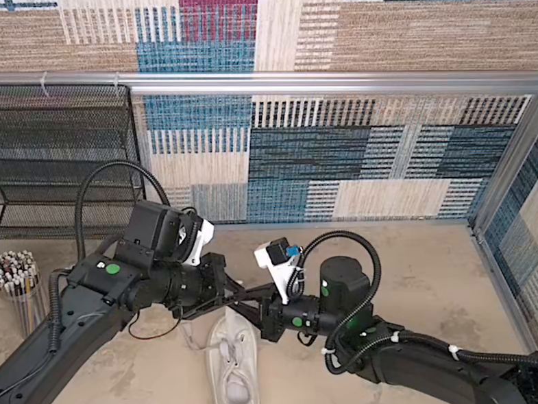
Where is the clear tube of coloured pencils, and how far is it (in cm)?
(8, 271), 90.6 cm
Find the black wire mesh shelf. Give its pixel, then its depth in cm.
(25, 156), 109.9 cm
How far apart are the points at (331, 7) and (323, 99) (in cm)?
18.0
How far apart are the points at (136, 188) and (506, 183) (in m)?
0.815
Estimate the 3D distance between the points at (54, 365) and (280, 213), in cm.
84.5
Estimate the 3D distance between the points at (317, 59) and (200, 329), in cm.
55.4
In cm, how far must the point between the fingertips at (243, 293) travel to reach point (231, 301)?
4.7
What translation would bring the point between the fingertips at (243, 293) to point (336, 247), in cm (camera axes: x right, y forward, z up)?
13.0, -4.3, 6.6
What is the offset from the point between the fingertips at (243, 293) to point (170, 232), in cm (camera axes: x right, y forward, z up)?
-9.7, -14.5, 7.9
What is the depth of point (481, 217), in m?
1.227
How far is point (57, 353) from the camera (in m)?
0.503
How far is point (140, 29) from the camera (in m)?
0.898
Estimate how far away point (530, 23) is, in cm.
90.4
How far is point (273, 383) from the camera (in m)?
0.959
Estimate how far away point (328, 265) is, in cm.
72.7
